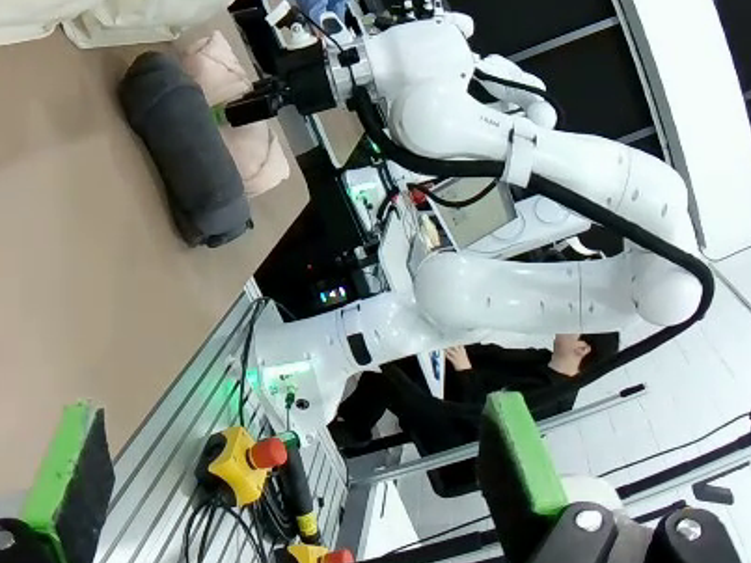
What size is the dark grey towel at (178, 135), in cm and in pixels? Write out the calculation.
Real size ~ 21.2 cm
Opposite edges: (141, 55), (227, 241)
Apparent size = sqrt((227 - 141)**2 + (241 - 55)**2) = 205 px
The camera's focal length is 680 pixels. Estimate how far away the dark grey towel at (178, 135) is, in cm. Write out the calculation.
Distance = focal length * real size / apparent size = 680 * 21.2 / 205 = 70.3 cm
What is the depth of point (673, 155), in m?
3.754
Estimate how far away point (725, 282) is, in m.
3.296
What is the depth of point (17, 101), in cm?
51.4
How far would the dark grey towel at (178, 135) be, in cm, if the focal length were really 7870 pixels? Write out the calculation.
Distance = focal length * real size / apparent size = 7870 * 21.2 / 205 = 813.9 cm
